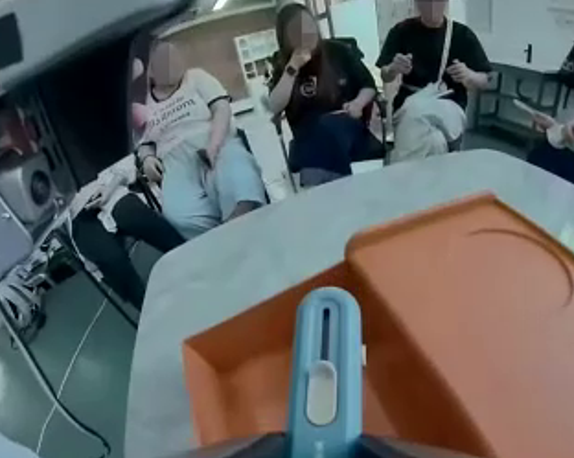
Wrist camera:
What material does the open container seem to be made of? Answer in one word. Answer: Plastic
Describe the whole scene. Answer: A light blue tool with a white slider is held in front of an orange container on a pale tabletop. Beyond the table, several people are sitting in a room, some in dark tops and one in a white T-shirt. Equipment and cables can be seen at the left.
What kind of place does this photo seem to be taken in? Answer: It looks like an indoor room, such as a lab or workshop, with people seated around.
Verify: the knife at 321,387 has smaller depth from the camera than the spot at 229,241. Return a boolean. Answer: true
